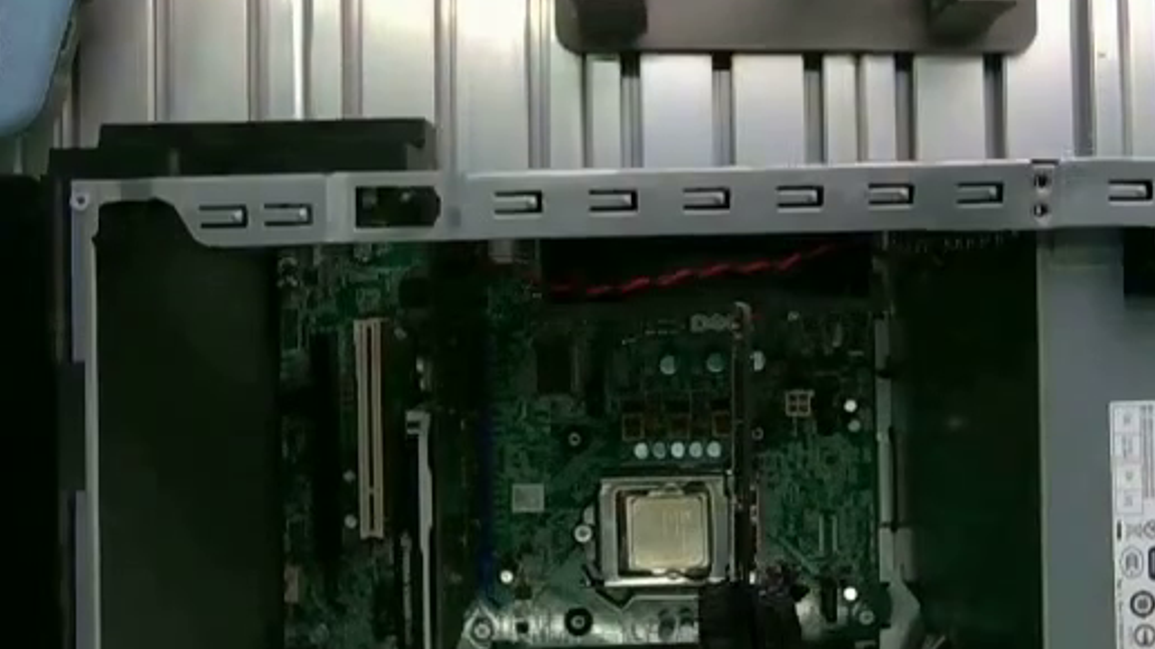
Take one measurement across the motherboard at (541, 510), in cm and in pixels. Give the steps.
Actual size ≈ 24.5 cm
Opposite edges: (285, 519), (878, 499)
Size in pixels = √((878 − 285)² + (519 − 499)²) = 593 px
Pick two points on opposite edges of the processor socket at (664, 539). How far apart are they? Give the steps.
Actual size ≈ 4.4 cm
Opposite edges: (663, 476), (666, 584)
Size in pixels = √((666 − 663)² + (584 − 476)²) = 108 px
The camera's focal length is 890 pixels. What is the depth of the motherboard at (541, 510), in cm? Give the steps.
Depth = focal length × actual size ÷ size in pixels = 890 × 24.5 ÷ 593 = 36.8 cm
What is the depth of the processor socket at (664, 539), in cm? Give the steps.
Depth = focal length × actual size ÷ size in pixels = 890 × 4.4 ÷ 108 = 36.3 cm
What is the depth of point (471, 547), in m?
0.33
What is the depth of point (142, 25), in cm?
37.0
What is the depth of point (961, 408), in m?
0.29
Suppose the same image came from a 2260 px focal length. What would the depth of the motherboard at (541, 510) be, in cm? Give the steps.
Depth = focal length × actual size ÷ size in pixels = 2260 × 24.5 ÷ 593 = 93.4 cm
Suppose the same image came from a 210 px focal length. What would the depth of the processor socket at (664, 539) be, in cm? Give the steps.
Depth = focal length × actual size ÷ size in pixels = 210 × 4.4 ÷ 108 = 8.6 cm
